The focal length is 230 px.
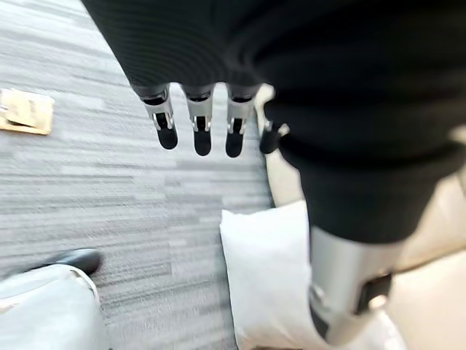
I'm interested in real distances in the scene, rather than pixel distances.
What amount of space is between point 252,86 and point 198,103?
61 millimetres

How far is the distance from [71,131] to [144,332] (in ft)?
1.711

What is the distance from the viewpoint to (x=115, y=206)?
57.2 cm

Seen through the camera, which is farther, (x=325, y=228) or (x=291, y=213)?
(x=291, y=213)

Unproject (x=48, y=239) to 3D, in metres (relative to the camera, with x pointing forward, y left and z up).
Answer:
(0.491, 0.406, -0.111)

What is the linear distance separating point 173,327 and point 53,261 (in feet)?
1.026

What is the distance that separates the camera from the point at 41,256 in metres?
0.477

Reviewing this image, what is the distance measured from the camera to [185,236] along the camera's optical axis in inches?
24.87

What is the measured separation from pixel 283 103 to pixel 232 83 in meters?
0.040

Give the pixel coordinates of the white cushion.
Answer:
(270, 269)

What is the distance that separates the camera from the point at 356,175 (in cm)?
5.4

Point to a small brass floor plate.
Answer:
[25,111]

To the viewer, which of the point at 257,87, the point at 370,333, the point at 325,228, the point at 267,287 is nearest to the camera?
the point at 325,228

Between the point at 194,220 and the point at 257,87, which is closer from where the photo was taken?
the point at 257,87

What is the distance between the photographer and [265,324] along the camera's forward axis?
1.933ft

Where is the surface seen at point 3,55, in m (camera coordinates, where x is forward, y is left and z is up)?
(0.545, 0.572, 0.325)

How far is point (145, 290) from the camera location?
56.0cm

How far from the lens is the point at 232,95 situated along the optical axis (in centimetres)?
12.5

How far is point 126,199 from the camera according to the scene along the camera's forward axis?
590 mm
